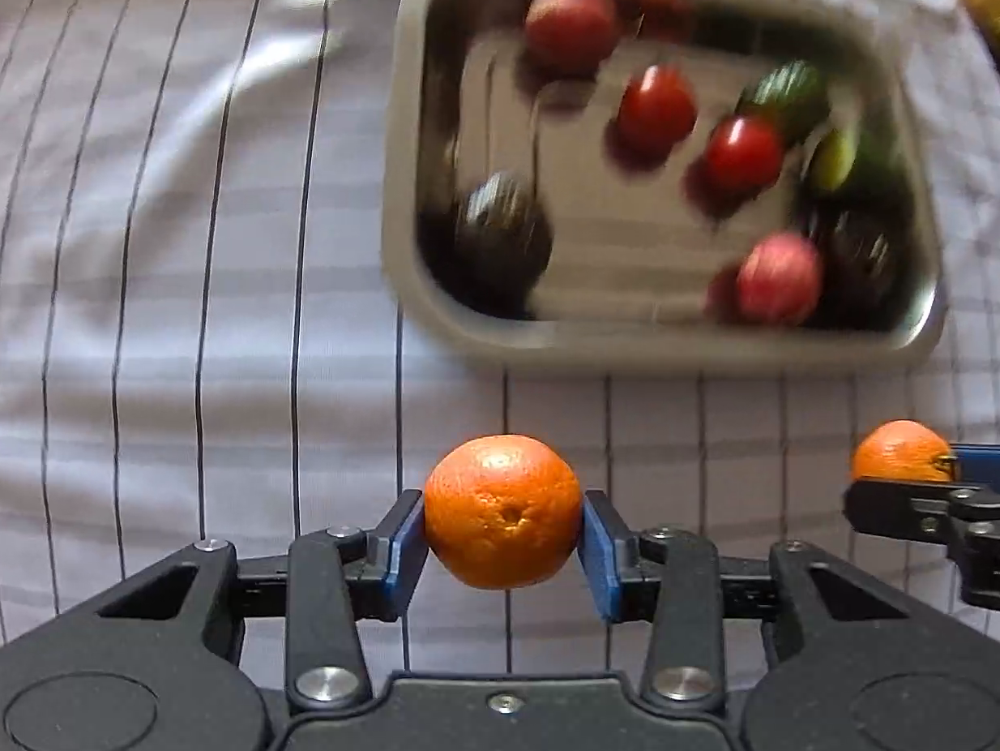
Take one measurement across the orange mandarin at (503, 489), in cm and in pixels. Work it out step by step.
True size ~ 3.7 cm
Edges: (503, 435), (503, 590)
Size in the image = 590 - 435 = 155 px
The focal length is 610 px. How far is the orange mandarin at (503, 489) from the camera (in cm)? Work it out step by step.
Distance from the camera = focal length * true size / size in the image = 610 * 3.7 / 155 = 14.6 cm
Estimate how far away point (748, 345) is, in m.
0.21
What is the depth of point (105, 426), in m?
0.21
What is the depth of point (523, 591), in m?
0.23
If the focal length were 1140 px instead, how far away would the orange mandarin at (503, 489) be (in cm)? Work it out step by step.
Distance from the camera = focal length * true size / size in the image = 1140 * 3.7 / 155 = 27.2 cm
